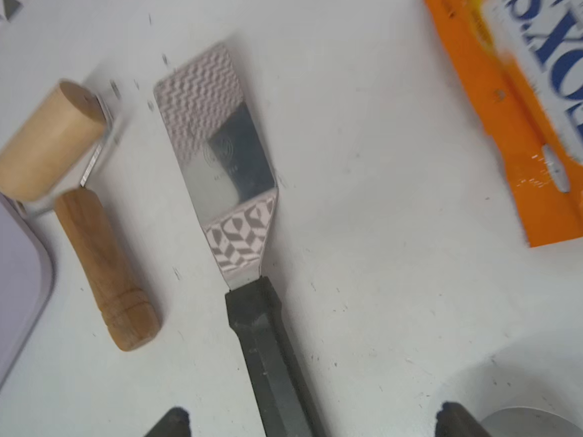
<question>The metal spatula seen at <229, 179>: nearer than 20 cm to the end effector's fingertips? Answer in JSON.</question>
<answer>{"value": true}</answer>
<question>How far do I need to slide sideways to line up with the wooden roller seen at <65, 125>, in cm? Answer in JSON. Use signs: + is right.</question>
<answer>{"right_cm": -16.1}</answer>
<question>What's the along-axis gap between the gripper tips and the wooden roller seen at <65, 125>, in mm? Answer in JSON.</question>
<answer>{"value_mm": 182}</answer>
